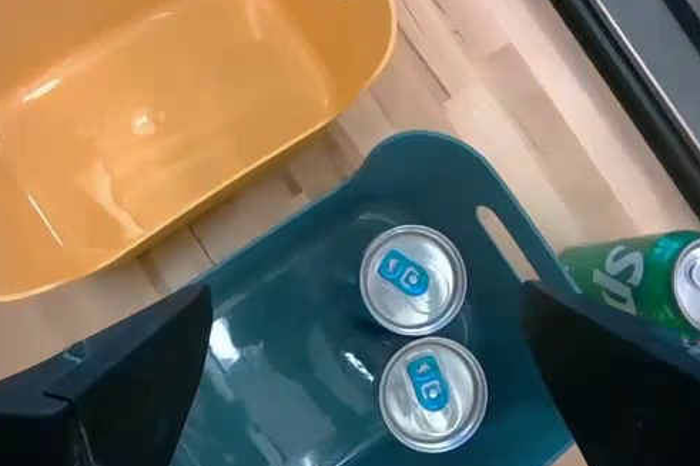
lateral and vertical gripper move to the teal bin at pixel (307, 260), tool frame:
left: 30 mm / down: 88 mm
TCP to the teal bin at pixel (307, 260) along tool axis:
218 mm
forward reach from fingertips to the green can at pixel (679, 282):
127 mm
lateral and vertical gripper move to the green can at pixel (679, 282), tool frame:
right: 177 mm / down: 60 mm
